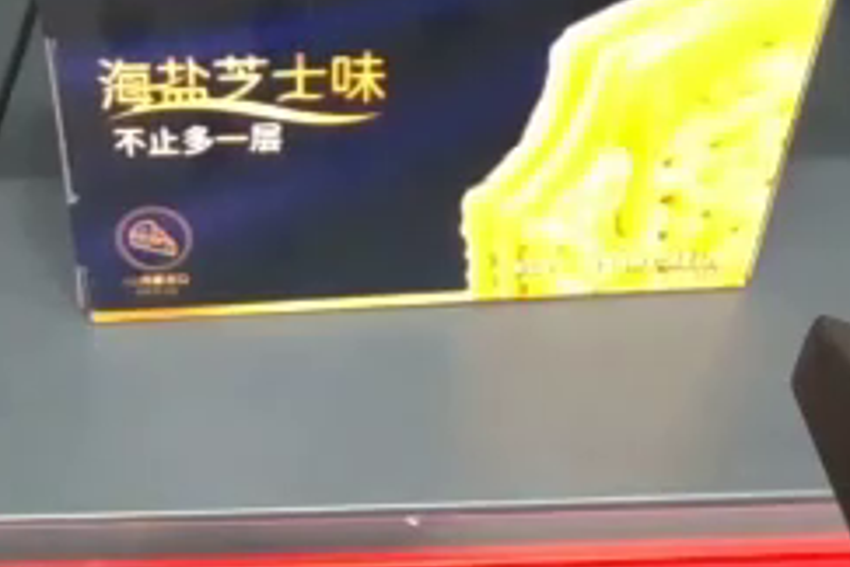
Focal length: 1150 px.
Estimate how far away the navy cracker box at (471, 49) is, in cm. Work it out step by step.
True span: about 16.2 cm
Edges: (50, 71), (818, 31)
Apparent span = sqrt((818 - 50)^2 + (71 - 31)^2) = 769 px
Distance = focal length * true span / apparent span = 1150 * 16.2 / 769 = 24.2 cm
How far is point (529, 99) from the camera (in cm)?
24.8
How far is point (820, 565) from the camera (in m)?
0.227
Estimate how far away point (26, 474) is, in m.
0.240
